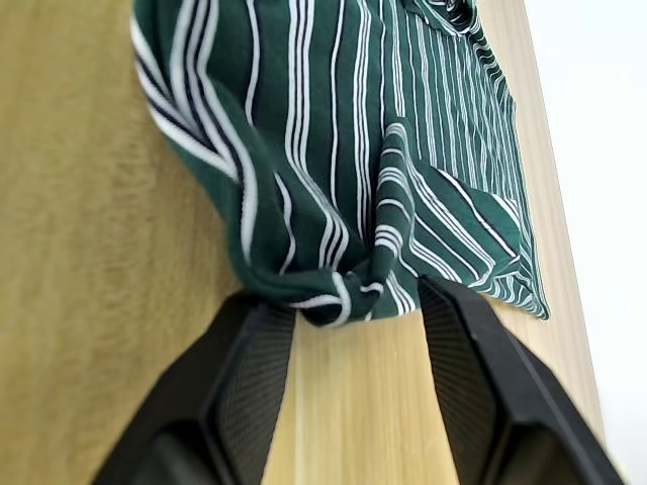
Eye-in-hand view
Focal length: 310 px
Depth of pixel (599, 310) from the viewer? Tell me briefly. The depth is 57.2 centimeters.
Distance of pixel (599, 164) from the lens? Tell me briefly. Approximately 58.1 centimeters.
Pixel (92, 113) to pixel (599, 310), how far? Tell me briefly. About 76.0 centimeters, straight-line.
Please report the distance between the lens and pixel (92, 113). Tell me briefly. Roughly 8.0 centimeters.
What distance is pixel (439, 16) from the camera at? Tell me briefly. It's about 25.1 centimeters away.
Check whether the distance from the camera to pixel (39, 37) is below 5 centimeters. no
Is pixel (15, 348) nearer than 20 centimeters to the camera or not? yes
